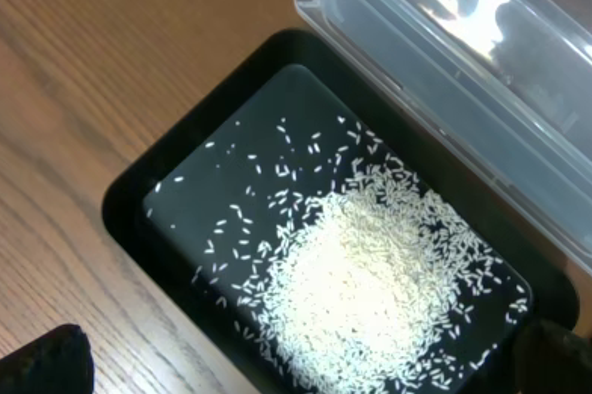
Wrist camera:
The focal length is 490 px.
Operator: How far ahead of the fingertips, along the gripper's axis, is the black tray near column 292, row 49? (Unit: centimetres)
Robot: About 29.2 cm along the axis.
